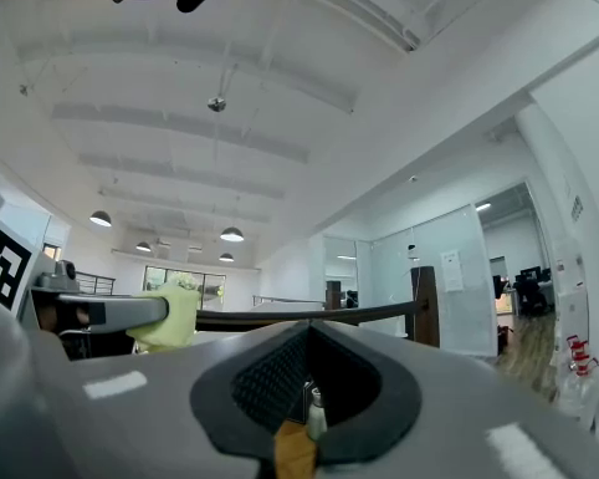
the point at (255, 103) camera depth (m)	2.53
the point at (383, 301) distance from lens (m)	4.02
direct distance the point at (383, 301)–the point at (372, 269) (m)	0.85
